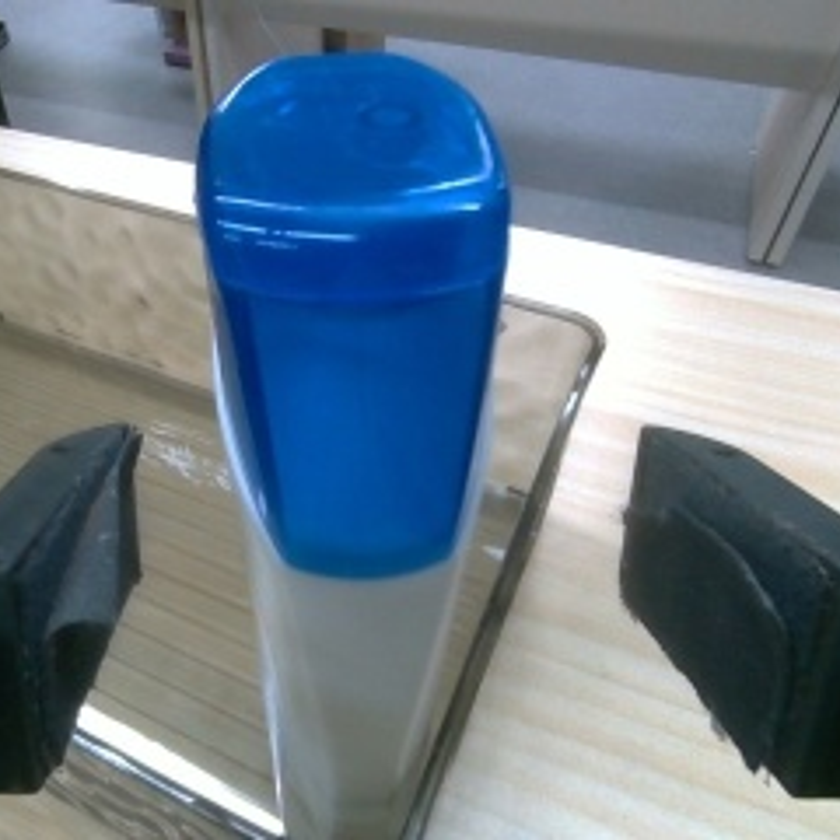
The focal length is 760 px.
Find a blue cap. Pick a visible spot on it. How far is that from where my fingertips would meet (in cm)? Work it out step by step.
Where the fingertips would meet: at (370, 464), depth ≈ 11.2 cm
Blue cap: at (351, 162), depth ≈ 7.4 cm
Ahead = object depth − fingertip depth = 7.4 − 11.2 = -3.8 cm
Right of the fingertips ≈ -0.5 cm
Down from the fingertips ≈ -3.2 cm
Total distance = √(ahead² + right² + down²) = √((-3.8)² + (-0.5)² + (-3.2)²) = 5.0 cm
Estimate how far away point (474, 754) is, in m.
0.203
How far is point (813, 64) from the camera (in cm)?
134.7
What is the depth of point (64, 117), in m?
2.076
